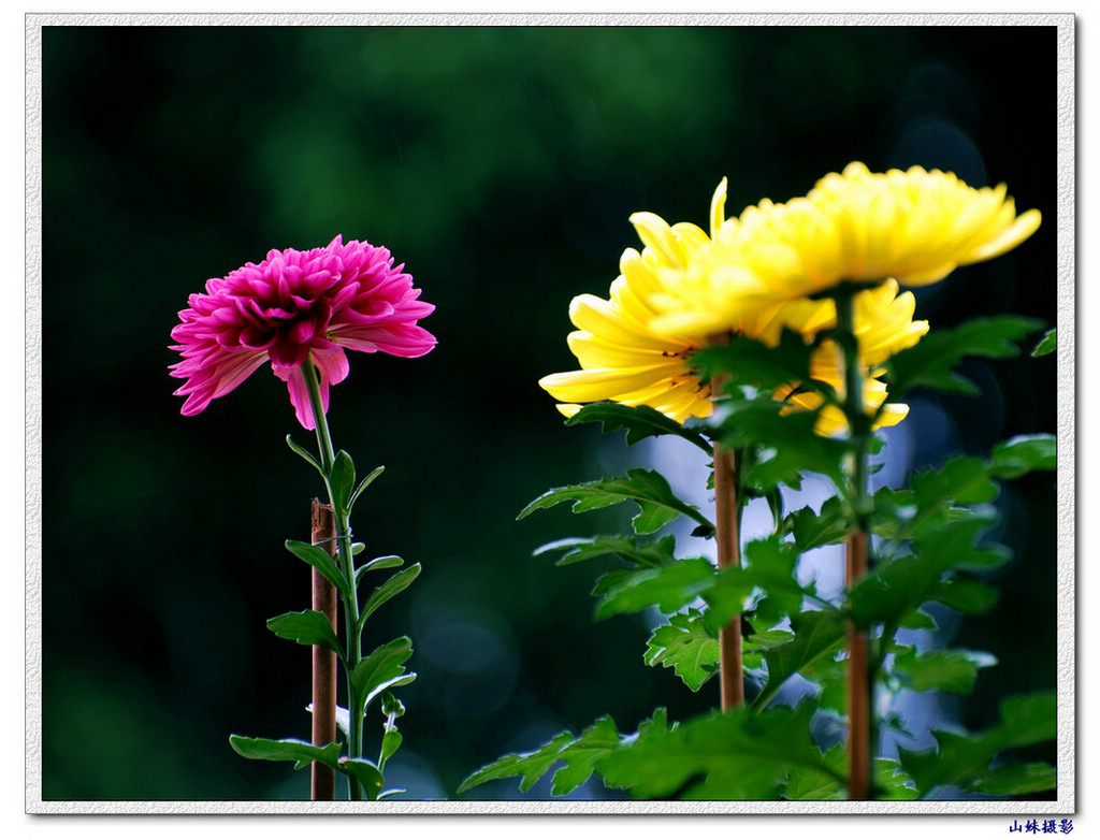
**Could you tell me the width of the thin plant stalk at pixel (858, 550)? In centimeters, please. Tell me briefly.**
Around 0.6 cm across.

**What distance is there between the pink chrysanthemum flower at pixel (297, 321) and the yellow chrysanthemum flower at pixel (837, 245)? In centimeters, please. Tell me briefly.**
roughly 20.4 cm

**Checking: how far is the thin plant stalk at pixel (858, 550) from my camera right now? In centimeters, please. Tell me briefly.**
44.4 cm.

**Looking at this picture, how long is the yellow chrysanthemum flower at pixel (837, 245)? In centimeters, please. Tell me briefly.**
About 10.8 cm.

